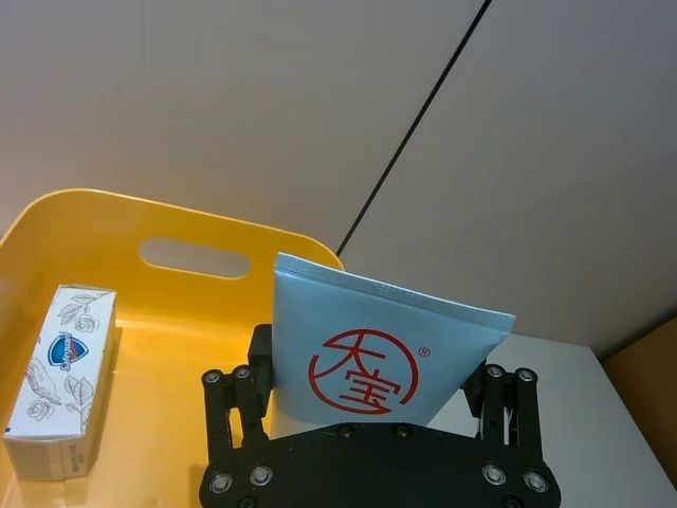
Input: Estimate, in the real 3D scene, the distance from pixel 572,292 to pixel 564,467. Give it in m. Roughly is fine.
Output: About 0.19 m.
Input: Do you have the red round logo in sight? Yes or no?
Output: Yes.
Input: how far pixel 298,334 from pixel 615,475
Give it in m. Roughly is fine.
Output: About 0.50 m.
